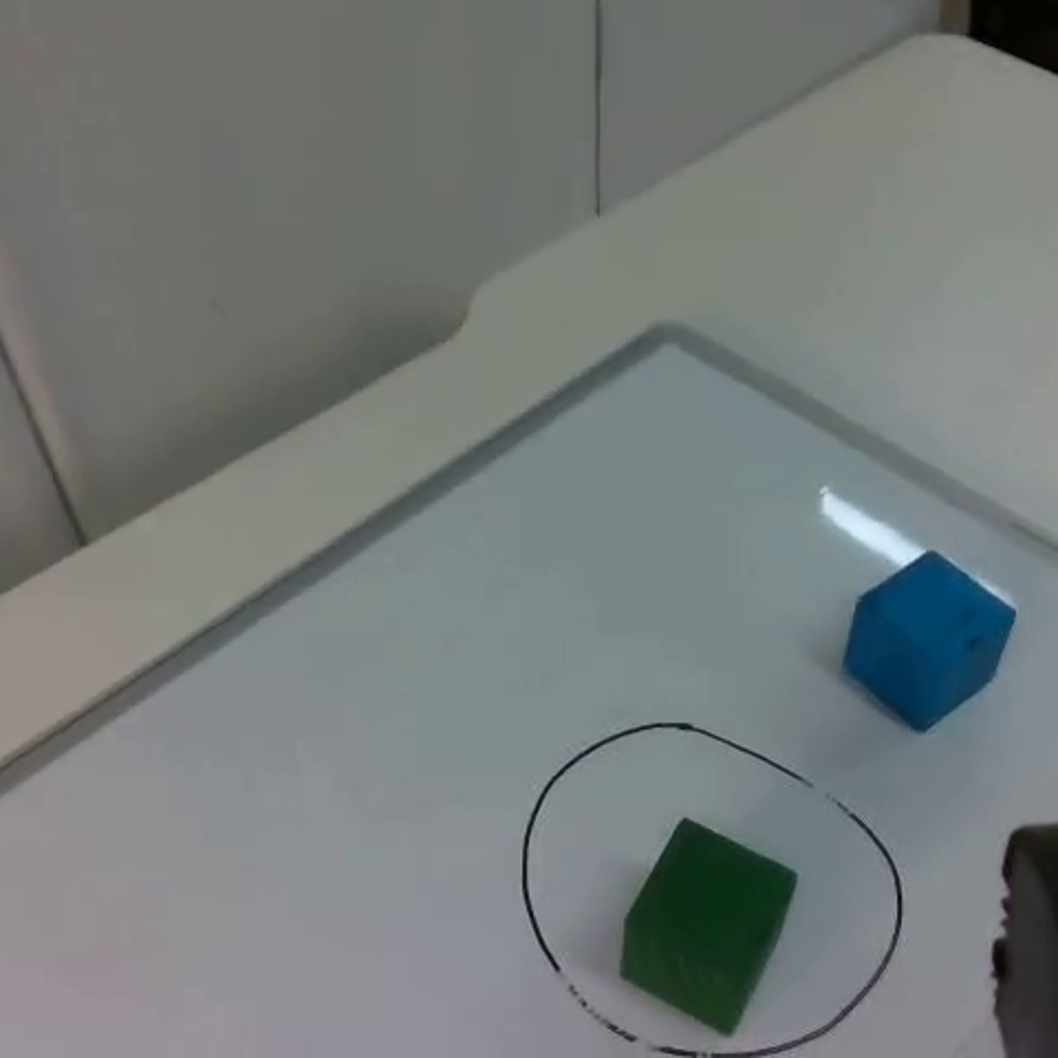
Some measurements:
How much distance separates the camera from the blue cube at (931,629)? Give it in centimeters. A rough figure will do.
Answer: 59 centimeters, roughly.
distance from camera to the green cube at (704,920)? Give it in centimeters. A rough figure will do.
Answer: That's 50 centimeters.
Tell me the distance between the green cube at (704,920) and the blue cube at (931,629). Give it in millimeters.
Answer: I get 173 millimeters.
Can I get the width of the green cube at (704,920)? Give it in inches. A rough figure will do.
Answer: That'd be about 2 inches.
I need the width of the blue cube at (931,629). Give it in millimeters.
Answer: 70 millimeters wide.
